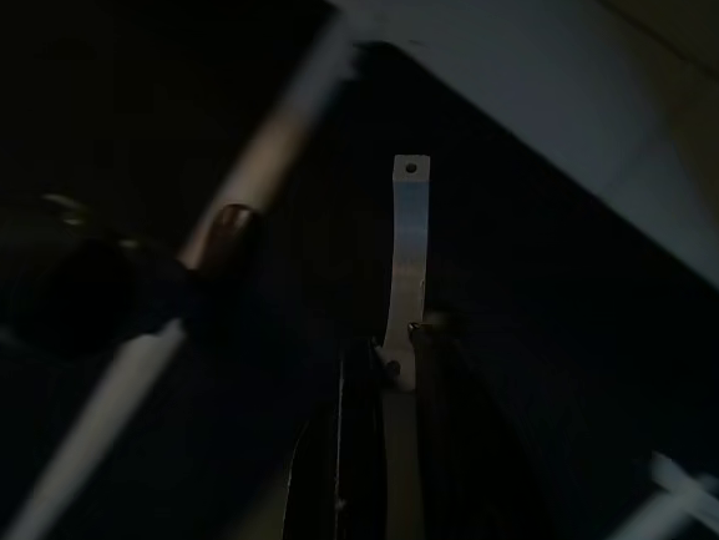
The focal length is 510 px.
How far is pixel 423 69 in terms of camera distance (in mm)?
603

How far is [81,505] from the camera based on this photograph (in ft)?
2.19

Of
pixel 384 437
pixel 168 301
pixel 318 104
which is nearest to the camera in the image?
pixel 384 437

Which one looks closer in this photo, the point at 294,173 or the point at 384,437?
the point at 384,437

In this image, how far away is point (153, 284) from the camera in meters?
0.40

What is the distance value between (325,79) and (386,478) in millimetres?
612

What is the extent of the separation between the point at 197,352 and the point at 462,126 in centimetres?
43.2

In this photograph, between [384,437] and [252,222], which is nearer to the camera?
[384,437]

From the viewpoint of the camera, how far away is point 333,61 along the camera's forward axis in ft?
2.04

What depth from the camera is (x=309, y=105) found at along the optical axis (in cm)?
62.6

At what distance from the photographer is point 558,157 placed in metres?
0.58

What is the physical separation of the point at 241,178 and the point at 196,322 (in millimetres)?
193

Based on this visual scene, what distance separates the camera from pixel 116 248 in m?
0.34

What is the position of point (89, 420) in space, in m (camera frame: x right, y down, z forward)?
(-0.368, 0.205, 0.675)

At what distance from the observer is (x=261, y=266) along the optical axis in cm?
63.2

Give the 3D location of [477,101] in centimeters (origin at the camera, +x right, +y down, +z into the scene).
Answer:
(13.9, -19.8, 59.4)

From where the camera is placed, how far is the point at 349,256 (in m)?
0.61

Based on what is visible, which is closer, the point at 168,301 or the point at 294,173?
the point at 168,301

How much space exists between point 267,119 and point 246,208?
4.60 inches

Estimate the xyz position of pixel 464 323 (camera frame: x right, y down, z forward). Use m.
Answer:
(0.121, 0.062, 0.582)

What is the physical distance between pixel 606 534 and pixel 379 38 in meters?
0.63

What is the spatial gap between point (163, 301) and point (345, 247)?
9.67 inches

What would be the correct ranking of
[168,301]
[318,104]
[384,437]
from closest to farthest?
1. [384,437]
2. [168,301]
3. [318,104]
